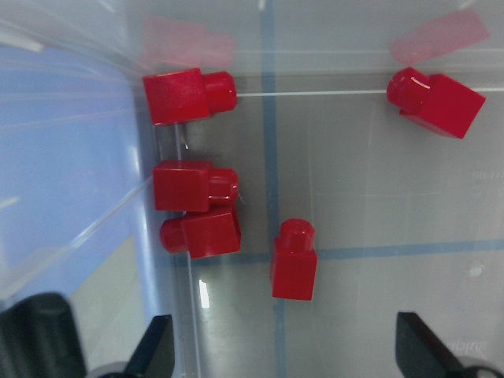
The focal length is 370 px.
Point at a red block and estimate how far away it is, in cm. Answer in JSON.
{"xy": [293, 271], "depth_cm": 35.3}
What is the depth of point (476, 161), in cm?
37.3
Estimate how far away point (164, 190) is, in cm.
31.6
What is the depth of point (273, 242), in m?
0.39
